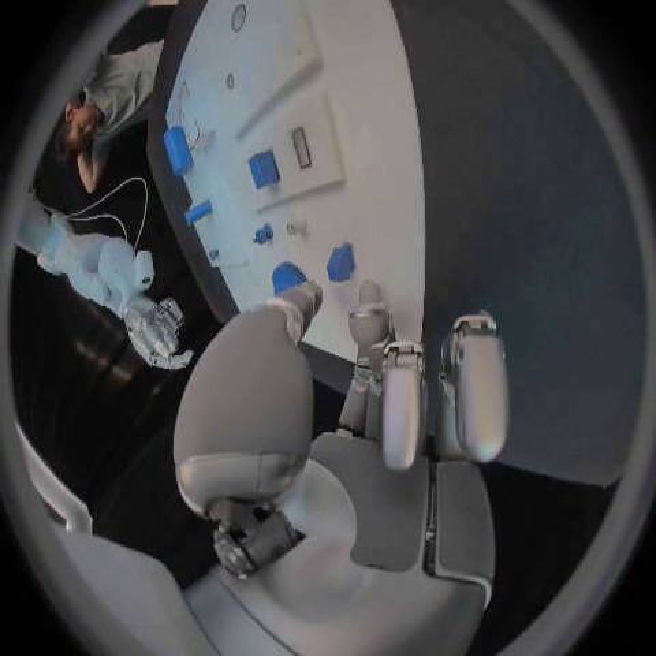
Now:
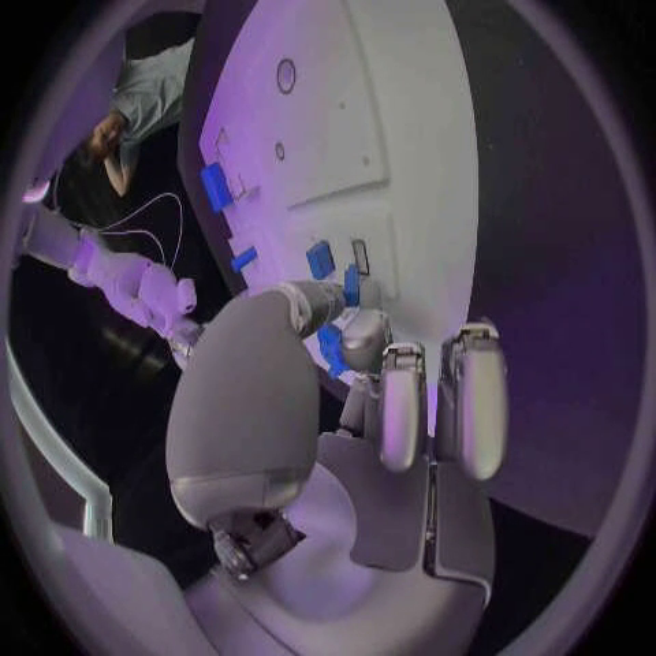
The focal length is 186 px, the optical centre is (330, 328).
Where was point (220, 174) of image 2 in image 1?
[181, 134]
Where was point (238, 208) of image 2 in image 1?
[195, 163]
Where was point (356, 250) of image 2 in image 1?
[296, 143]
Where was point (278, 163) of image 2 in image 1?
[228, 93]
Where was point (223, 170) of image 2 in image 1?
[183, 129]
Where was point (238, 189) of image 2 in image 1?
[194, 136]
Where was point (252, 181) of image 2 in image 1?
[207, 124]
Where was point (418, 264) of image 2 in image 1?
[360, 133]
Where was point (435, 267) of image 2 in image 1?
[377, 128]
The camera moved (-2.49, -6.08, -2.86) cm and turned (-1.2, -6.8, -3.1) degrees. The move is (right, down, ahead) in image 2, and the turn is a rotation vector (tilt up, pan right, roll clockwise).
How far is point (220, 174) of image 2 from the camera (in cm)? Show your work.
In image 1: (181, 134)
Lens distortion: too large to triangulate
Estimated depth ≈ 20.9 cm
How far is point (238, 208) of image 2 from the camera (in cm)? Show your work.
In image 1: (195, 163)
Lens distortion: too large to triangulate
Estimated depth ≈ 24.2 cm
